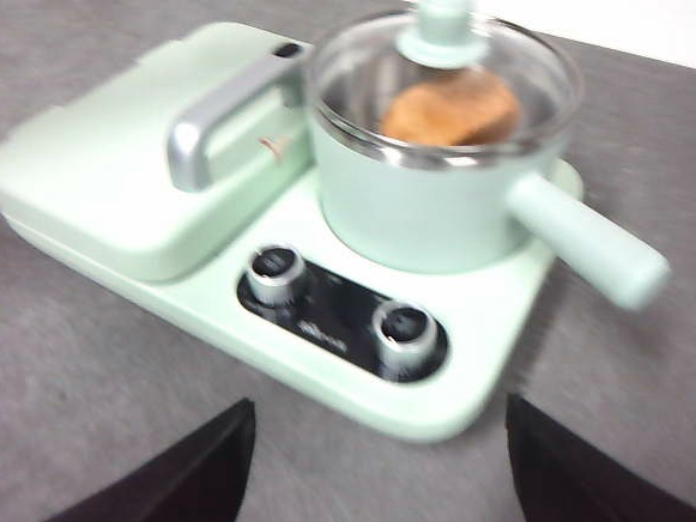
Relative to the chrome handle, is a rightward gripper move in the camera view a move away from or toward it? away from
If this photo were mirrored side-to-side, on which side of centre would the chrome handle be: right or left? right
